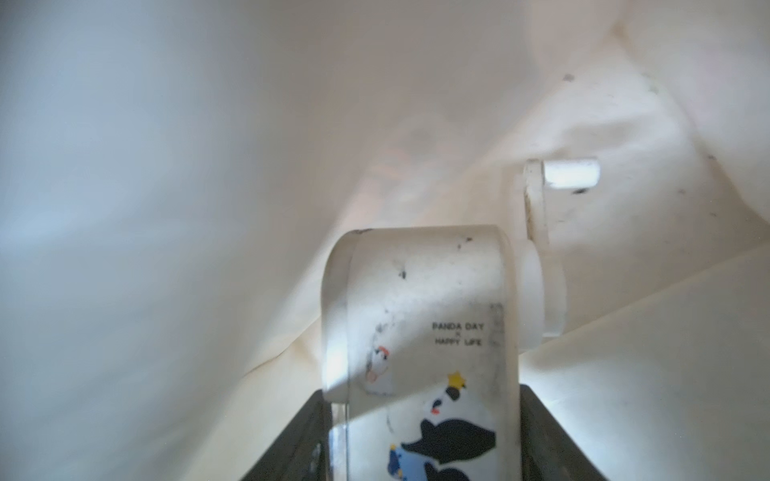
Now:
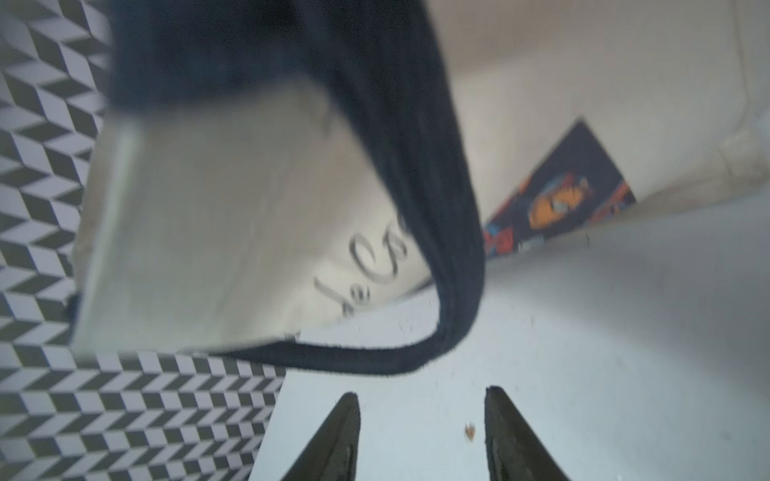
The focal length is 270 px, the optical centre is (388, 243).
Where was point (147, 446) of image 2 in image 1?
out of view
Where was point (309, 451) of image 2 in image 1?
on the gripper
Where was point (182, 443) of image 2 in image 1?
out of view
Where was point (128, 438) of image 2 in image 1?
out of view
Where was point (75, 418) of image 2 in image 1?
out of view
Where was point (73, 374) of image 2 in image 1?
out of view
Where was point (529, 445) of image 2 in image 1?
on the gripper
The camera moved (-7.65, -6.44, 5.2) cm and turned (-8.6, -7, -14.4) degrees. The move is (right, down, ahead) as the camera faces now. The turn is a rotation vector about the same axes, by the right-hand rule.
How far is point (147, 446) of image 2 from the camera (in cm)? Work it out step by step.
In image 1: out of view, so can't triangulate
Estimated depth ≈ 40.5 cm
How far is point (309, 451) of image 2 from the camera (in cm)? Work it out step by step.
In image 1: it moves with the camera, so can't triangulate
Estimated depth ≈ 6.8 cm
